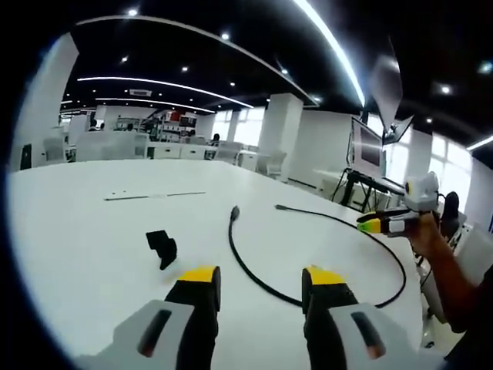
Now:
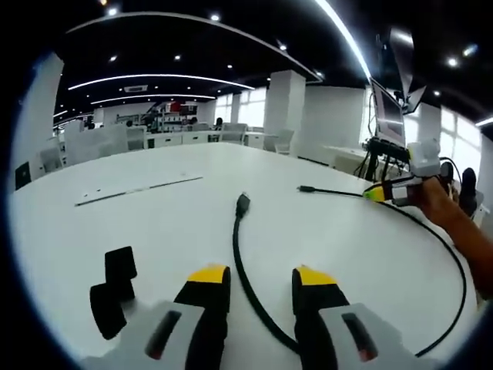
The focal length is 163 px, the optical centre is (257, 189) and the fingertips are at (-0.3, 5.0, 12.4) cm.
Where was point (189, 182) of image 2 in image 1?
[193, 195]
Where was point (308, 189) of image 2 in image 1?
[281, 206]
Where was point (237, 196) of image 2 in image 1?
[231, 208]
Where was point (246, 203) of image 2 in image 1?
[237, 212]
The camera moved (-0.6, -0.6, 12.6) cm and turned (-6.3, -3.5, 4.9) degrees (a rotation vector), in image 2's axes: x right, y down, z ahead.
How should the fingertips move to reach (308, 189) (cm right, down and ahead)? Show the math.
Same point in image 1: (281, 206)
Lens distortion: too large to triangulate
Depth ≈ 31.1 cm
Right of the camera ≈ 10.1 cm
Down from the camera ≈ -0.1 cm
Offset = (right, down, depth) - fingertips = (10.1, -0.1, 31.1) - (-0.3, 5.0, 12.4) = (10.4, -5.1, 18.7) cm
Between the fingers? no
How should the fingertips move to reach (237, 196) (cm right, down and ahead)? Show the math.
Same point in image 1: (231, 208)
Lens distortion: small
Corrected for the turn = (231, 208) rotated by (6.3, 3.5, -4.9) degrees = (242, 192)
Disparity in x = 242 - 237 = 5 px, too small to triangulate
Depth ≈ 26.9 cm
Right of the camera = (x - centre x) · depth / focal length = (237 - 257) · 26.9 / 163 = -3.3 cm
Down from the camera = (y - centre y) · depth / focal length = (196 - 189) · 26.9 / 163 = 1.2 cm
Offset = (right, down, depth) - fingertips = (-3.3, 1.2, 26.9) - (-0.3, 5.0, 12.4) = (-3.0, -3.8, 14.5) cm
Between the fingers? no
